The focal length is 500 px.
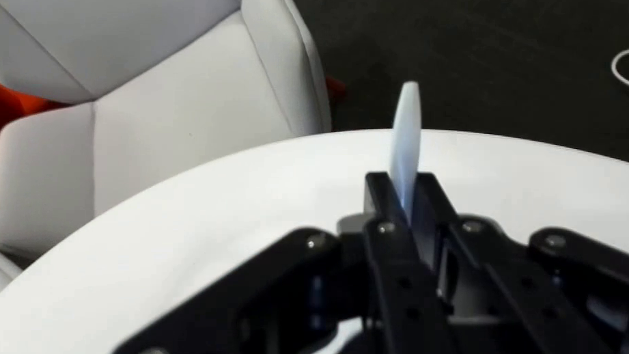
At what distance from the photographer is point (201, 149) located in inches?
32.93

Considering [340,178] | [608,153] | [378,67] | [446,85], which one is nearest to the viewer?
[340,178]

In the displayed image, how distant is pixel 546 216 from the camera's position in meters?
0.304

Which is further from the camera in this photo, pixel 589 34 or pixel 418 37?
pixel 418 37

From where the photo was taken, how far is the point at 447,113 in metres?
1.158

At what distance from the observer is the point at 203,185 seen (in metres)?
0.426

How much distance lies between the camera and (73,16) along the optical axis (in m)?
0.946

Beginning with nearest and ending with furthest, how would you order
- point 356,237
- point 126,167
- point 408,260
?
point 408,260, point 356,237, point 126,167

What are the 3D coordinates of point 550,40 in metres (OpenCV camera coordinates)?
(0.545, -0.316, 1.153)

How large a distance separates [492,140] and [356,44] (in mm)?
1091

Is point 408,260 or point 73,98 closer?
point 408,260

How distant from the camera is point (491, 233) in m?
0.129

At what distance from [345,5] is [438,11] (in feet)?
0.946

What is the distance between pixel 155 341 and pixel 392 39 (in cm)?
133.2

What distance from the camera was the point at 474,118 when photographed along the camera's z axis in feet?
3.698

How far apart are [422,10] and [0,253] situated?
1.121 meters

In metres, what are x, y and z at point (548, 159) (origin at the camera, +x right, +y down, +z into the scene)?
(0.147, -0.011, 0.318)

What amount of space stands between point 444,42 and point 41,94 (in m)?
0.944

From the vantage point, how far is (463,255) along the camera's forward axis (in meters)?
0.119

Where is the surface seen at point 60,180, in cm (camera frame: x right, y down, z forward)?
(-44.8, 0.6, 88.0)

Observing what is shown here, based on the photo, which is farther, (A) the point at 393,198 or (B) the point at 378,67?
(B) the point at 378,67

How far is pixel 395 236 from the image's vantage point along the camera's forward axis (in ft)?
0.412

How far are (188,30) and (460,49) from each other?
2.165 feet
